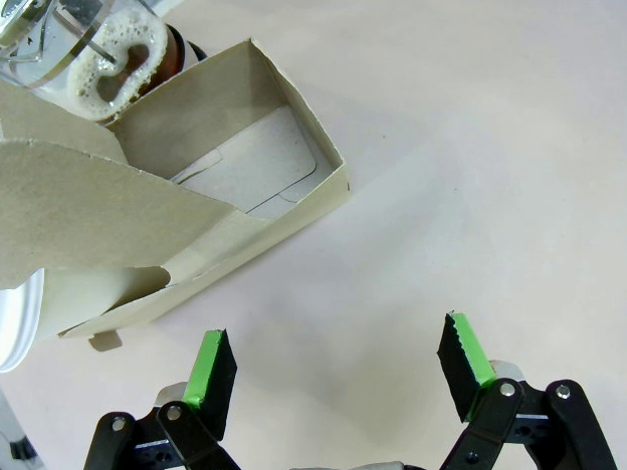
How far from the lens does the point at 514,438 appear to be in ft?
0.274

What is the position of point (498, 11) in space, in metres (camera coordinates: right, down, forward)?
(0.149, -0.182, 0.229)

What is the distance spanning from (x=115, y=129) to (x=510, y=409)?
221mm

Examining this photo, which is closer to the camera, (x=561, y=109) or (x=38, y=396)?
(x=561, y=109)

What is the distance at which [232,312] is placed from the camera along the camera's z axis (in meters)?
0.244

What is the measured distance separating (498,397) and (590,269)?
19.5cm

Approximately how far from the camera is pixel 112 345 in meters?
0.258

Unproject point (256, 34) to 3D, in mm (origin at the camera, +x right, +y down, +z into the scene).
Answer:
(-45, -159, 258)

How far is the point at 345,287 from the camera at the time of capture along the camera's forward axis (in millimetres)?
234

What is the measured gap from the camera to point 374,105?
0.239 meters

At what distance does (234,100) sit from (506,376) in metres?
0.203

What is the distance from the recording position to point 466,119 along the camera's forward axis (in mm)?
229

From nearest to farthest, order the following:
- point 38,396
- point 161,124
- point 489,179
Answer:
point 161,124 < point 489,179 < point 38,396

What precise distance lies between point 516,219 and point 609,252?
0.086m

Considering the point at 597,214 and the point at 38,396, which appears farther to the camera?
the point at 38,396

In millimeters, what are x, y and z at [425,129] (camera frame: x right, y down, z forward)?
(76, -72, 233)

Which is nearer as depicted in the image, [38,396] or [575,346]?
[575,346]

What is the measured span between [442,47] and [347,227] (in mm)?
153

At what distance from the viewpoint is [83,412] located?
260mm

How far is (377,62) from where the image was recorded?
0.241 m

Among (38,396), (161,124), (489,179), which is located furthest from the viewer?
(38,396)

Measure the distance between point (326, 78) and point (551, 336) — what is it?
24.4cm

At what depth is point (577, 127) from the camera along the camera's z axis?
0.707ft
